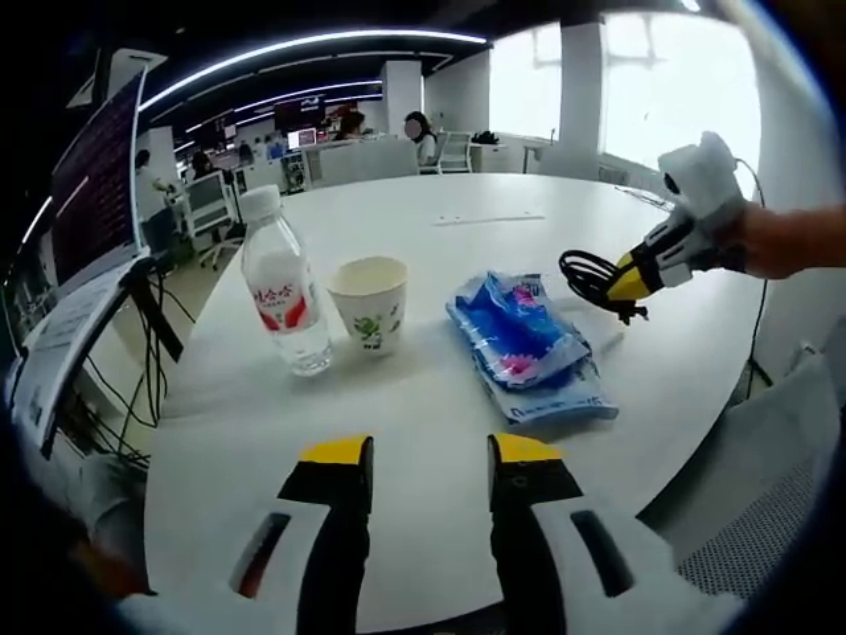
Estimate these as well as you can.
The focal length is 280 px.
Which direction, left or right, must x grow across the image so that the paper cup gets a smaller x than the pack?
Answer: right
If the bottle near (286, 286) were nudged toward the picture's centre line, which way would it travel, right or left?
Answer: right
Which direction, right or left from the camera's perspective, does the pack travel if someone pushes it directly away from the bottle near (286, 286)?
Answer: right
